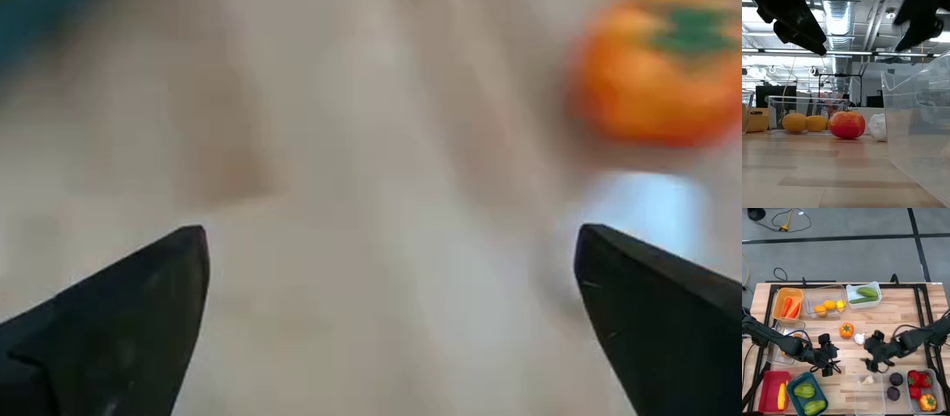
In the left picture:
Query: How should I move — left/right, up/down — so the gripper aims at the fruit at column 671, row 67?
Result: 0.126 meters to the right / 0.010 meters up.
Query: how far in front of the tool tip is the fruit at column 671, row 67, along the approach
Result: 0.134 meters.
Query: Side offset from my fingertips to the garlic at column 646, row 214?
Result: 0.109 meters to the right.
Query: Please estimate how far the garlic at column 646, row 214 lies ahead of the gripper tips along its pointing axis.
Result: 0.102 meters.
